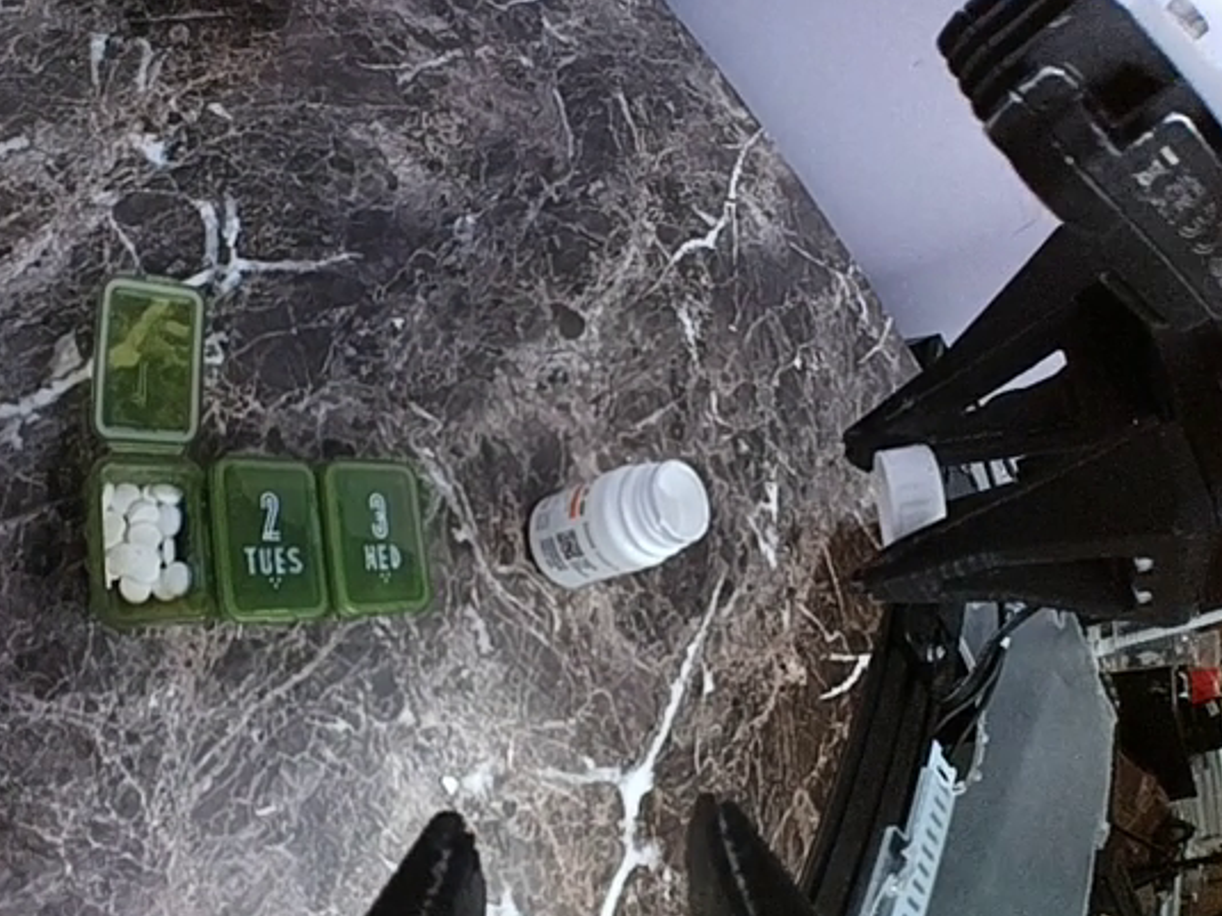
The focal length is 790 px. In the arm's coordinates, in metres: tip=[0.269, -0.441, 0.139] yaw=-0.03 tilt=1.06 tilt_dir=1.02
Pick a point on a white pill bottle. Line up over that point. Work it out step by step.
White pill bottle: pixel (631, 517)
Going straight down, the gripper lands at: (265, 792)
Error right in the picture ~ 0.087 m
Error up in the picture ~ 0.082 m
Picture right, in the arm's axes = (cos(yaw), sin(yaw)) = (cos(-0.03), sin(-0.03)) = (1.000, -0.030)
Picture up, in the arm's axes = (-sin(yaw), cos(yaw)) = (0.030, 1.000)
Move = error right * picture right + error up * picture up = 0.087 * (1.000, -0.030) + 0.082 * (0.030, 1.000) = (0.089, 0.079) m
Target = tip + move = (0.269, -0.441) + (0.089, 0.079) = (0.358, -0.362) m
Distance to move = sqrt(0.089**2 + 0.079**2) = 0.119 m
Lined up before moving (within 0.02 m)? 0.119 >= 0.02, so no
